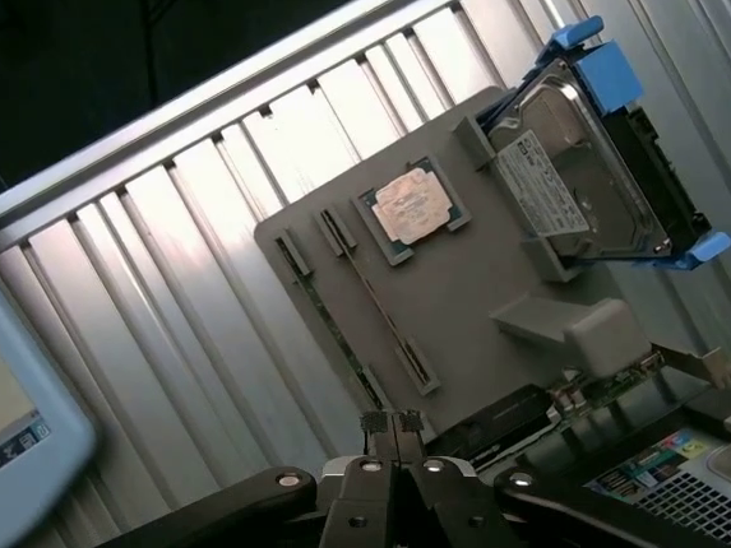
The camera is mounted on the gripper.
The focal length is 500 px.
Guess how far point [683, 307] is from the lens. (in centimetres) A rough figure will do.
It's about 37 cm away.
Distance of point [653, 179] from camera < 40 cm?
Yes
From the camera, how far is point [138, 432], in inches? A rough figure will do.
Depth: 14 in.
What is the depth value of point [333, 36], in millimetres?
About 363 mm from the camera.
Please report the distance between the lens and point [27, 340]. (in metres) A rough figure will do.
It's about 0.33 m away.
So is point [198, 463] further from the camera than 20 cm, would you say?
Yes
